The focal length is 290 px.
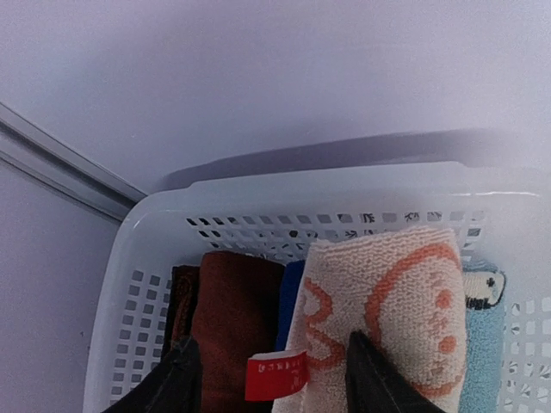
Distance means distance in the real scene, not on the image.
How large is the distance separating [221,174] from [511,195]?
177 mm

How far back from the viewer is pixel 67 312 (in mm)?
190

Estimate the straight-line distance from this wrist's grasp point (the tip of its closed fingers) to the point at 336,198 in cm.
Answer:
6.8

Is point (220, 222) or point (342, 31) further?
point (220, 222)

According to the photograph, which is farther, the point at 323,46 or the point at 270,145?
the point at 270,145

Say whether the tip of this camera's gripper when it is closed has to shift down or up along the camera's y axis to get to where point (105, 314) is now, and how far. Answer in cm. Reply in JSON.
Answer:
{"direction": "down", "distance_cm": 2.1}

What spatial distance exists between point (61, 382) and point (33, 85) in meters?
0.223

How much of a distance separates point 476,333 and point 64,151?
0.281 m

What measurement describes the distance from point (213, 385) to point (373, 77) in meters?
0.190

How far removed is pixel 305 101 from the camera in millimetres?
139

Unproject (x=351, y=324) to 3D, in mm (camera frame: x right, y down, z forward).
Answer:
(27, 41, 91)

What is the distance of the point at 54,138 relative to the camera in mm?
172

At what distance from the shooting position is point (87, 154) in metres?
0.192

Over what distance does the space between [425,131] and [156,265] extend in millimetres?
193

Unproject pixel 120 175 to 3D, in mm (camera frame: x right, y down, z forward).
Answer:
(-125, -22, 219)

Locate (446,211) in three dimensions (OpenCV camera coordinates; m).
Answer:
(0.074, 0.004, 0.111)

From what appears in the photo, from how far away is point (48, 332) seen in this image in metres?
0.170

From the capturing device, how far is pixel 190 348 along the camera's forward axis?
0.281ft

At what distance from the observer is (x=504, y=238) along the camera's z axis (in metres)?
0.105

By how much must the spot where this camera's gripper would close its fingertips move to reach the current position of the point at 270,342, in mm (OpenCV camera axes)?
(-2, 32, 70)

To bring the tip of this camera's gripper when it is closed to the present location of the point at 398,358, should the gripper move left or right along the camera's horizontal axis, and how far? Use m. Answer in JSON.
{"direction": "right", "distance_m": 0.039}

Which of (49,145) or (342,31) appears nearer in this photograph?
(342,31)

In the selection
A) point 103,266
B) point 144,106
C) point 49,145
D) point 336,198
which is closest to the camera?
point 336,198

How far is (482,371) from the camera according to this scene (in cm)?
9.5

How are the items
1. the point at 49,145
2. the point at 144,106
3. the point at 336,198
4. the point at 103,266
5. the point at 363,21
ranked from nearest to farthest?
the point at 363,21, the point at 336,198, the point at 144,106, the point at 49,145, the point at 103,266

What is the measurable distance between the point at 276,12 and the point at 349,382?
0.449 feet

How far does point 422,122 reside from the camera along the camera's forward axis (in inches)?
5.59
